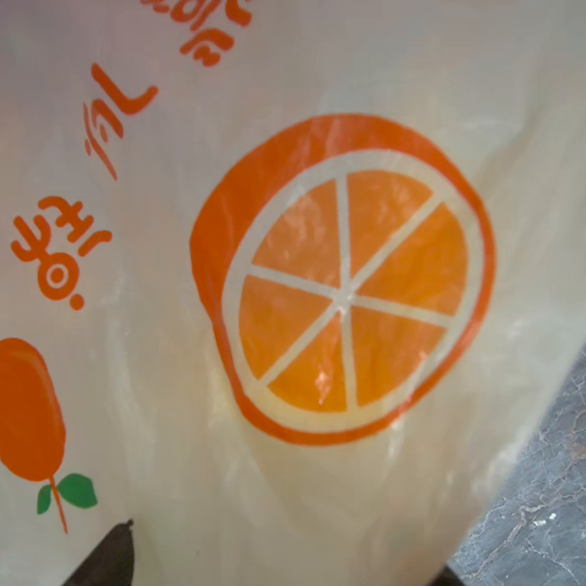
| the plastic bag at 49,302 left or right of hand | Left |
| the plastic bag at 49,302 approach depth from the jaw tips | 0.03 meters |
